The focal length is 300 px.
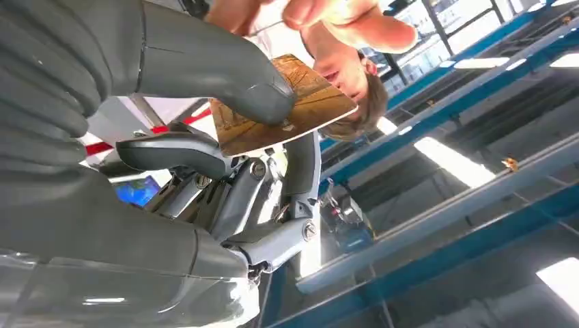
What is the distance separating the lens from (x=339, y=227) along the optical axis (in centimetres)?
240.4

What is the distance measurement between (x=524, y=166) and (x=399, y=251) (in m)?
1.178

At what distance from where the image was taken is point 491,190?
234.6 centimetres

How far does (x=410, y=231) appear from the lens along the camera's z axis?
250.7 cm

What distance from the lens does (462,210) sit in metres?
2.427

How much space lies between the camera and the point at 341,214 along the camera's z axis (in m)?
2.338

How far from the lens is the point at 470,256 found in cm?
217.7

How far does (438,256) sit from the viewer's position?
2199mm

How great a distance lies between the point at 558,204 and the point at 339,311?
70.00 inches

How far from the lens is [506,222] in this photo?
6.809 ft

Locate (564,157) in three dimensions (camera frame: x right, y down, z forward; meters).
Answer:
(2.062, -0.066, 2.199)

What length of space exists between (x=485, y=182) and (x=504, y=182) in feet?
0.454

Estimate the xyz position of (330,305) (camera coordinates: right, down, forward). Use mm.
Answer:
(332, 1160, 2444)

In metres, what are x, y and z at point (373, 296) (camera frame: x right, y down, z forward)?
(0.670, 1.055, 2.372)

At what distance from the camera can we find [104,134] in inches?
52.27
